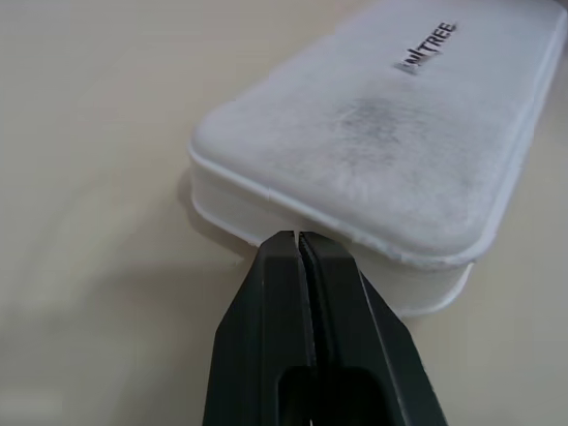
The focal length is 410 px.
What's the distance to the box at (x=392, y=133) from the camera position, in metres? Maybe 0.118 metres.
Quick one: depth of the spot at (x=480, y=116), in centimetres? It's roughly 13.0 centimetres from the lens.
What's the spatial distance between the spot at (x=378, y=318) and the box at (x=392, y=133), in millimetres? 67 millimetres or so.
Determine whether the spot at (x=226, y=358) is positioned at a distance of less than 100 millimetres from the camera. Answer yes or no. Yes
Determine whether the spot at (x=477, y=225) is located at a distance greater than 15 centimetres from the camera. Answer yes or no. No
